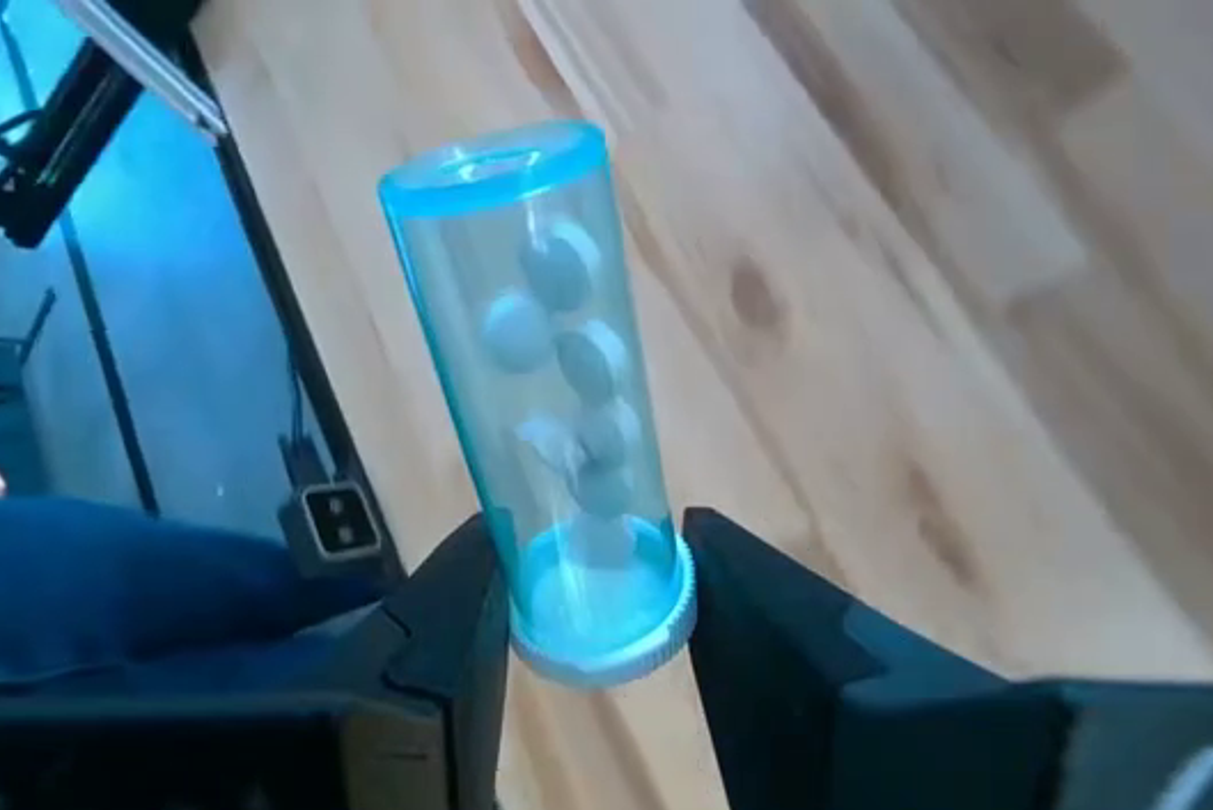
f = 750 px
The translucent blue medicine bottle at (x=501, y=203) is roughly 2.3 cm across.
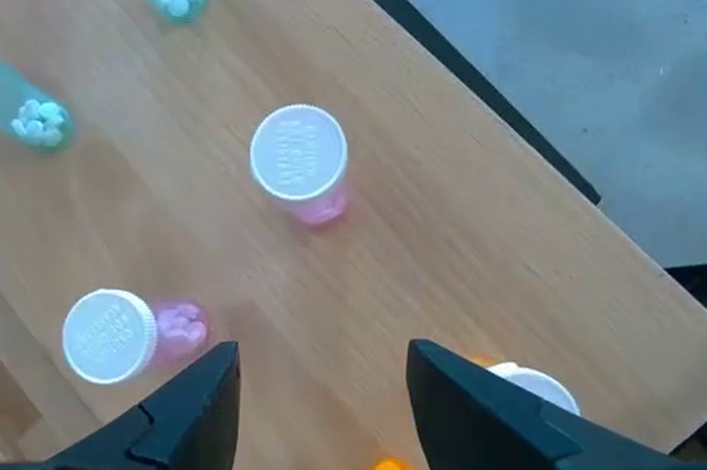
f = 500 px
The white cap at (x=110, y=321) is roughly 2.7 cm across.
